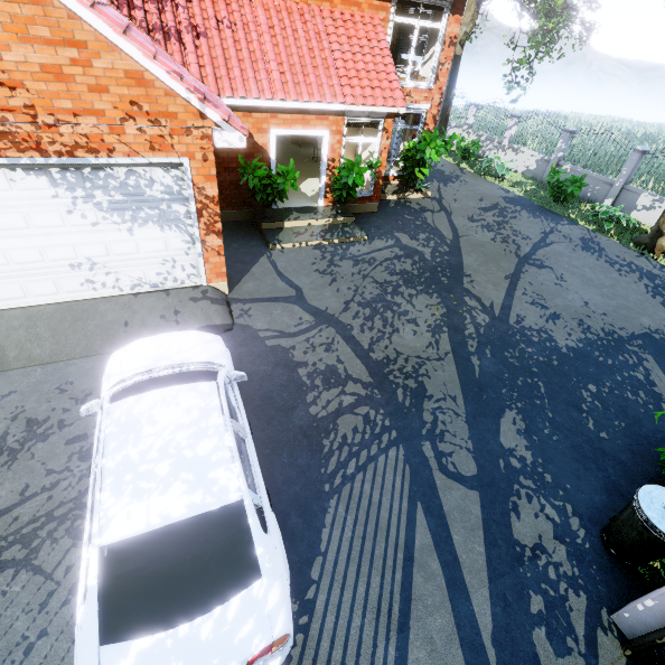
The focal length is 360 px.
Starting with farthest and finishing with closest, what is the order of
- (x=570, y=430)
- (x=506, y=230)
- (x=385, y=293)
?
1. (x=506, y=230)
2. (x=385, y=293)
3. (x=570, y=430)

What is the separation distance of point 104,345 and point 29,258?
1.93 meters

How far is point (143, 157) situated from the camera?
5774 mm

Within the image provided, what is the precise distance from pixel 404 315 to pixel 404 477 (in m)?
3.91

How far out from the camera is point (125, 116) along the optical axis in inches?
212

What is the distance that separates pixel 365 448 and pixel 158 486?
118 inches

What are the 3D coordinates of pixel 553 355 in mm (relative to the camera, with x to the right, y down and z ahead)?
(4631, 473, 7502)

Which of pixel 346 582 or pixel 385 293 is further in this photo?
pixel 385 293

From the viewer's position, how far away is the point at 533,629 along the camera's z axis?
3915 mm

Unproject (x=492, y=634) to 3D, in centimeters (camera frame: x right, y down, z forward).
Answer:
(168, 318, 385)

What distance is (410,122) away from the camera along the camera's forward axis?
14.9 m

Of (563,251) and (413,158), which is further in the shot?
(413,158)

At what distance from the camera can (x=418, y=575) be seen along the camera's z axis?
13.7 ft

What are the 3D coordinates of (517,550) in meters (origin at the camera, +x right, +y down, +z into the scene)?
(2.30, 2.70, 4.51)

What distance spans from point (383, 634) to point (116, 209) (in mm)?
7218

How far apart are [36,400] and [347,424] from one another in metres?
4.76

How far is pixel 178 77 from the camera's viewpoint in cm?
510

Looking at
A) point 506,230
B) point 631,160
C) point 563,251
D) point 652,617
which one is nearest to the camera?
point 652,617

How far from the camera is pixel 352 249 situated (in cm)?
1034

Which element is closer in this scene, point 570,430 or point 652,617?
point 652,617

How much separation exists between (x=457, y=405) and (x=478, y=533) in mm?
2067

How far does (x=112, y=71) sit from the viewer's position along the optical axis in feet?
16.4

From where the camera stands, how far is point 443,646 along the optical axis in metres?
3.74
